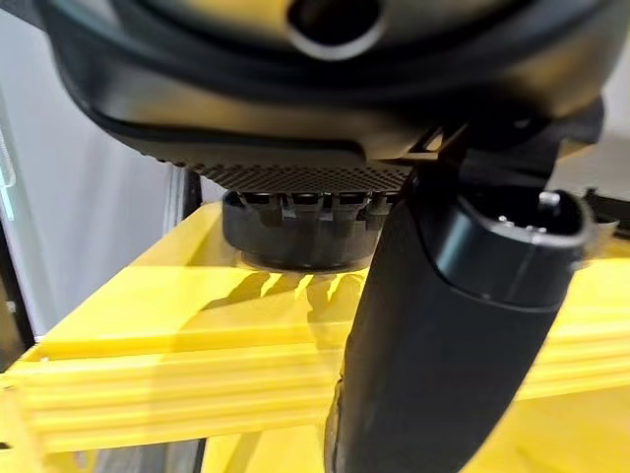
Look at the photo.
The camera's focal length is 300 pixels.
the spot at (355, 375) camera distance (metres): 0.08
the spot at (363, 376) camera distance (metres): 0.07
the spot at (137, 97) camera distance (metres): 0.05
